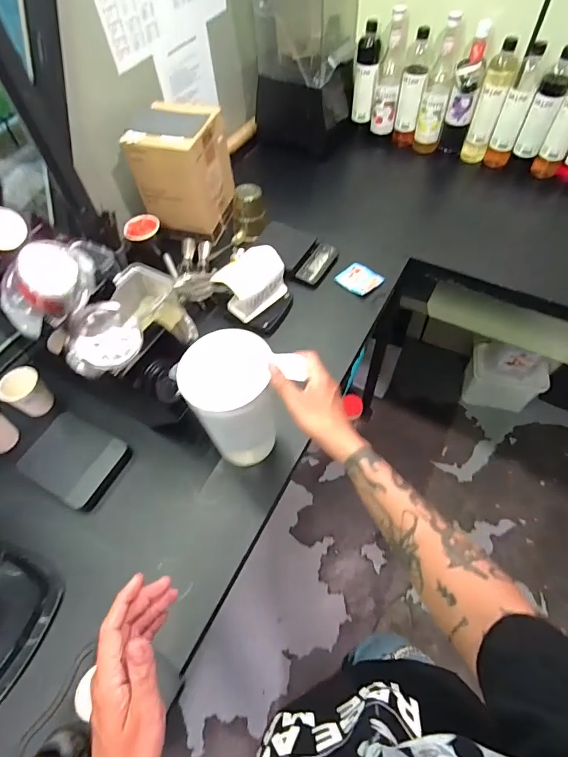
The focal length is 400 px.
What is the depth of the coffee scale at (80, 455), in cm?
73.1
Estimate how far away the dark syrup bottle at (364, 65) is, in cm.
118.1
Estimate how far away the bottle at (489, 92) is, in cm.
109.5
